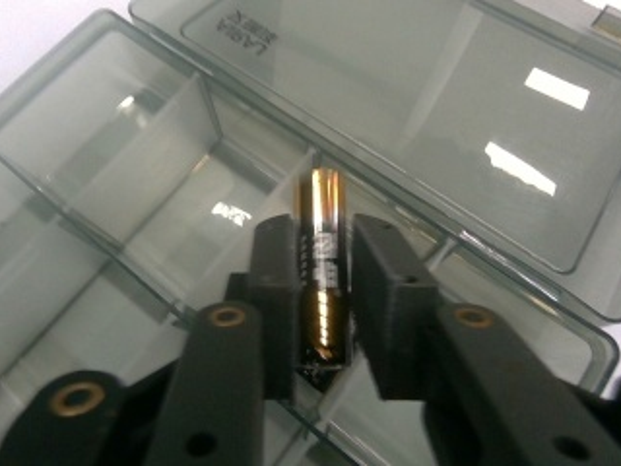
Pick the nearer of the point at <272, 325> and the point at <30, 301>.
The nearer one is the point at <272, 325>.
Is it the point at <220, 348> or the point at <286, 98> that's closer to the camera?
It looks like the point at <220, 348> is nearer.
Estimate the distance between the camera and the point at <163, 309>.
I'd estimate 0.152m.
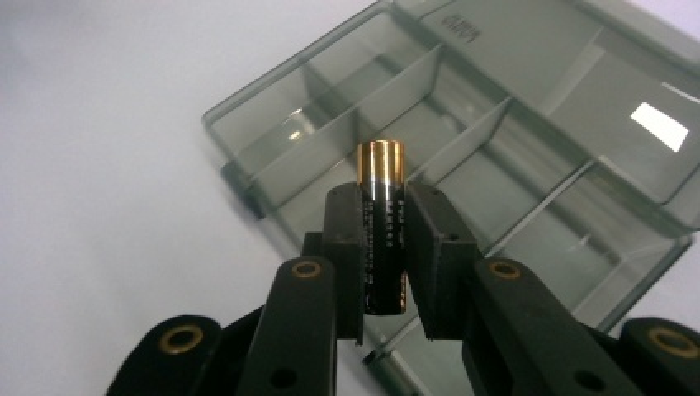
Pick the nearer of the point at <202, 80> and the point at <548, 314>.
The nearer one is the point at <548, 314>.
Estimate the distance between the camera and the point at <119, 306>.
I'd estimate 0.193m.
